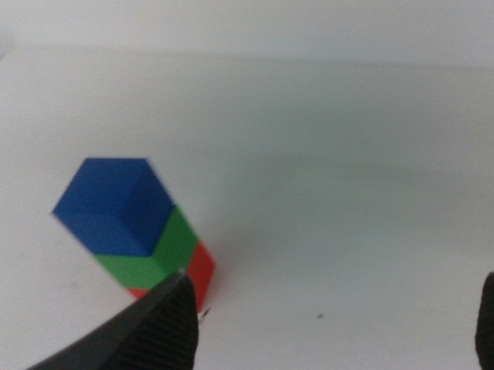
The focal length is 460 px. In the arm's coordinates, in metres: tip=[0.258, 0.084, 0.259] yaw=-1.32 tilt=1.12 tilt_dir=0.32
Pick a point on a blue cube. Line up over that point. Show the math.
Blue cube: at (114, 206)
Spot straight below the gripper: below the picture
Offset right in the picture ≈ -0.148 m
Offset up in the picture ≈ 0.138 m
Picture right, in the arm's axes = (cos(yaw), sin(yaw)) = (cos(-1.32), sin(-1.32)) = (0.248, -0.969)
Picture up, in the arm's axes = (-sin(yaw), cos(yaw)) = (0.969, 0.248)
Move = offset right × picture right + offset up × picture up = -0.148 × (0.248, -0.969) + 0.138 × (0.969, 0.248) = (0.097, 0.178) m
Goal = tip + move = (0.258, 0.084) + (0.097, 0.178) = (0.355, 0.262) m
Length of the move = √(0.097² + 0.178²) = 0.203 m
Lined up before moving (within 0.02 m)? 0.203 ≥ 0.02, so no
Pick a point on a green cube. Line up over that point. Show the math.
Green cube: at (138, 271)
Spot straight below the gripper: below the picture
Offset right in the picture ≈ -0.164 m
Offset up in the picture ≈ 0.137 m
Picture right, in the arm's axes = (cos(yaw), sin(yaw)) = (cos(-1.32), sin(-1.32)) = (0.248, -0.969)
Picture up, in the arm's axes = (-sin(yaw), cos(yaw)) = (0.969, 0.248)
Move = offset right × picture right + offset up × picture up = -0.164 × (0.248, -0.969) + 0.137 × (0.969, 0.248) = (0.092, 0.193) m
Goal = tip + move = (0.258, 0.084) + (0.092, 0.193) = (0.350, 0.277) m
Length of the move = √(0.092² + 0.193²) = 0.214 m
Lined up before moving (within 0.02 m)? 0.214 ≥ 0.02, so no
